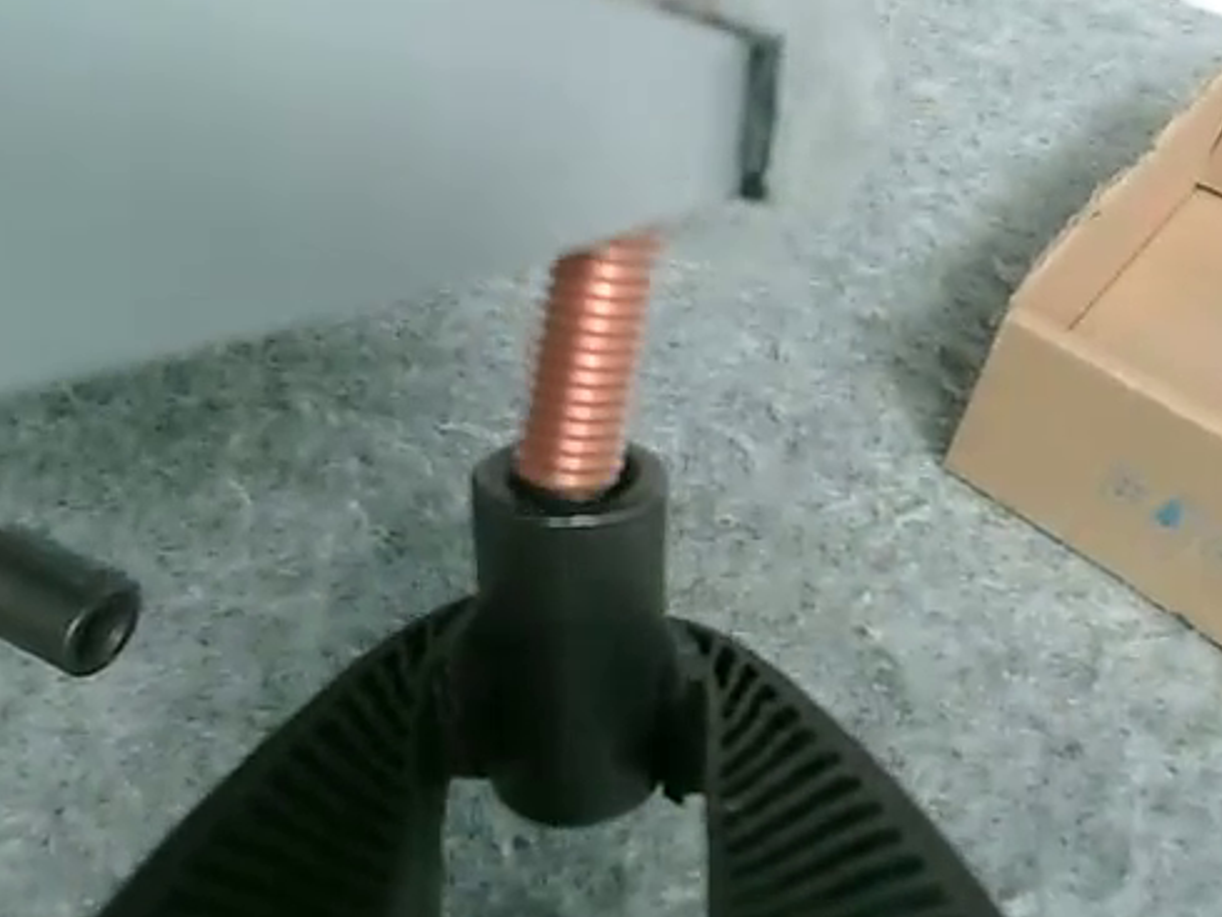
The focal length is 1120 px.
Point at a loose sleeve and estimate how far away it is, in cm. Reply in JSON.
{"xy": [38, 598], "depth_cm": 20.4}
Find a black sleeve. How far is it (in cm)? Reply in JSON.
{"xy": [566, 648], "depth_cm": 9.5}
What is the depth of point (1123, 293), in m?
0.304
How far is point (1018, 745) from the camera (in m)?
0.214
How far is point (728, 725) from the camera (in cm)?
10.4
